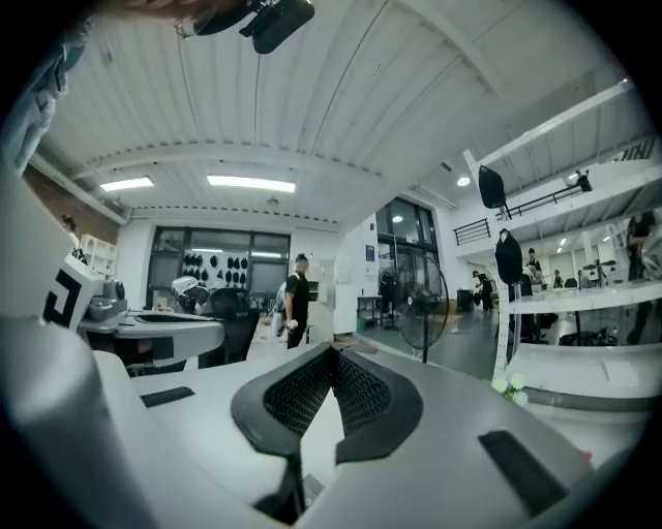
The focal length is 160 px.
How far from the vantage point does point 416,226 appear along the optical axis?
568.3 centimetres

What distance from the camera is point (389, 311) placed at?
4.045 meters

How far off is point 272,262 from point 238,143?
2.548 metres

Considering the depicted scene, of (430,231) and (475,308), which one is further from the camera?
(430,231)

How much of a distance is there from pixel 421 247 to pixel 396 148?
4724 mm

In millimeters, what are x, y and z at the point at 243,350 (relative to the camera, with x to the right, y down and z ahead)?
(-625, 585, 938)

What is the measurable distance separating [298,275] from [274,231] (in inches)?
78.76

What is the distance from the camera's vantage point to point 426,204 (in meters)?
5.838

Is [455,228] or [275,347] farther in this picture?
[455,228]

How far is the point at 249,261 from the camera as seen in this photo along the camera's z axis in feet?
11.073

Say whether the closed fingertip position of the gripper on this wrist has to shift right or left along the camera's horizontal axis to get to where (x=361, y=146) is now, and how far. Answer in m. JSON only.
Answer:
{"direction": "right", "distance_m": 0.366}

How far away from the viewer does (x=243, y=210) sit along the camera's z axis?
3.109 m

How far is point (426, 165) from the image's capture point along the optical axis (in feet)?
5.205

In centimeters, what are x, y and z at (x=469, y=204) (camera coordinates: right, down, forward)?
(609.7, -284.9, 540.8)

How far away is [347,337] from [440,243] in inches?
218.92

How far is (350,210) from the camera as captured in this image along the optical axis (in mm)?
3236

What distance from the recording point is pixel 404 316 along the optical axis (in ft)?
4.150

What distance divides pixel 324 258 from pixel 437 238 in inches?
215.35

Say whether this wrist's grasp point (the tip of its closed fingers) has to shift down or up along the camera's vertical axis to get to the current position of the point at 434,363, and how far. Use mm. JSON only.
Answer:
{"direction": "down", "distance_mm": 1082}

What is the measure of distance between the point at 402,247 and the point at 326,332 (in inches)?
153.00

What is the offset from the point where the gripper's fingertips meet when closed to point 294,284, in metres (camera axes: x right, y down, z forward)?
(-0.485, 0.167, 1.859)

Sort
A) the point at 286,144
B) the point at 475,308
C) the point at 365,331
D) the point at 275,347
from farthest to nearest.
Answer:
1. the point at 475,308
2. the point at 365,331
3. the point at 275,347
4. the point at 286,144

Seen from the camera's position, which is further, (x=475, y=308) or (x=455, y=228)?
(x=455, y=228)

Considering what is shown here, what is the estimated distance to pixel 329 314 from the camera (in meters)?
3.135

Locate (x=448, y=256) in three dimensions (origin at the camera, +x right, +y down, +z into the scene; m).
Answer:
(4.847, -0.456, 5.692)

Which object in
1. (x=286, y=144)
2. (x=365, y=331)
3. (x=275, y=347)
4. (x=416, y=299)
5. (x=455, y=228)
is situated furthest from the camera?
(x=455, y=228)

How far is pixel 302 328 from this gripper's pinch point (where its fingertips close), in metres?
2.065
